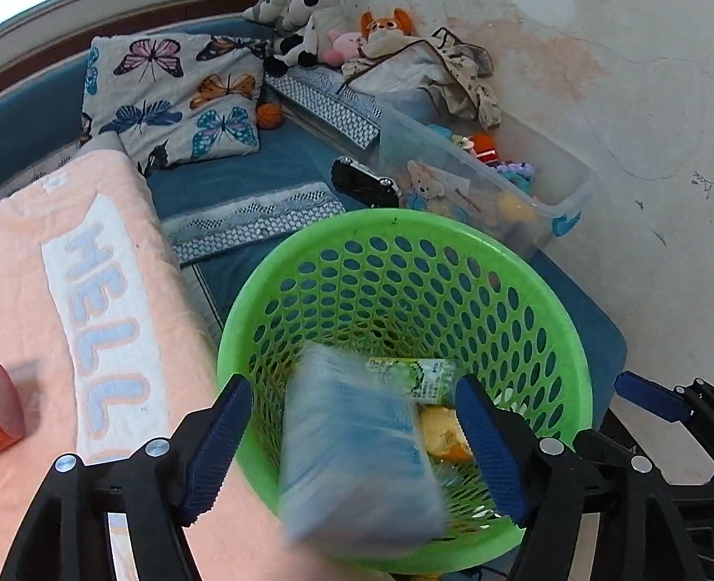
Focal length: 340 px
Depth of the surface at (503, 349) from the viewer?
=> The camera is 0.310 m from the surface at (503, 349).
Distance to the surface at (568, 219) exceeds distance to the surface at (514, 488) by how much?
=> 0.448 m more distance.
How far is the surface at (581, 93) from where the picture was taken?
=> Approximately 0.522 m.
How far away does the surface at (538, 186) sit from the point where this was shot?
=> I'd say 0.709 m.
